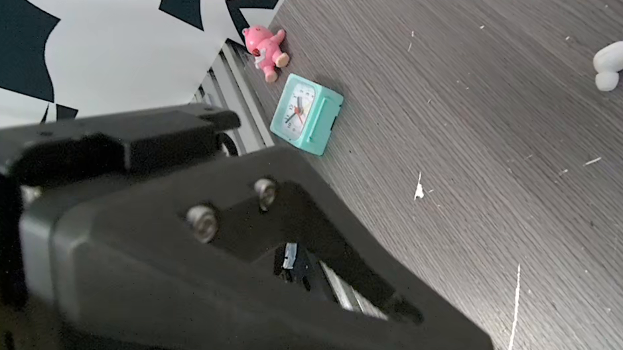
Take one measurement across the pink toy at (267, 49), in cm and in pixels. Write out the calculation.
Physical size ≈ 5.8 cm
Edges: (262, 26), (274, 79)
Size in pixels = sqrt((274 - 262)^2 + (79 - 26)^2) = 54 px
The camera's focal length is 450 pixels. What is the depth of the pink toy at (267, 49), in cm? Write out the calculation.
Depth = focal length * physical size / size in pixels = 450 * 5.8 / 54 = 48.3 cm
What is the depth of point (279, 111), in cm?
45.0
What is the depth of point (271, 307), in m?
0.079
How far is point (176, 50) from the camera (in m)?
0.595
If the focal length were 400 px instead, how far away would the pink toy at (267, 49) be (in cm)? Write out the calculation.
Depth = focal length * physical size / size in pixels = 400 * 5.8 / 54 = 43.0 cm
